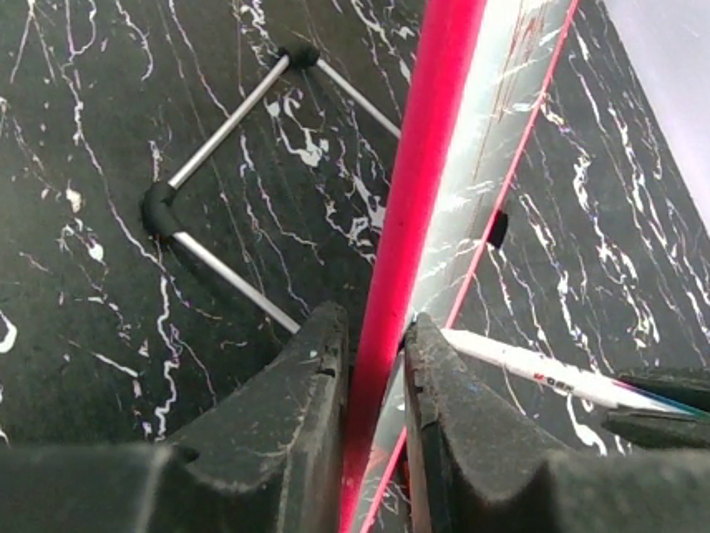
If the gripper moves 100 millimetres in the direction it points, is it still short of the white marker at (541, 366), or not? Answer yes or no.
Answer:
No.
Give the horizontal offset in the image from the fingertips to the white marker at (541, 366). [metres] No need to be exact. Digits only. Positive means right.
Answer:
0.06
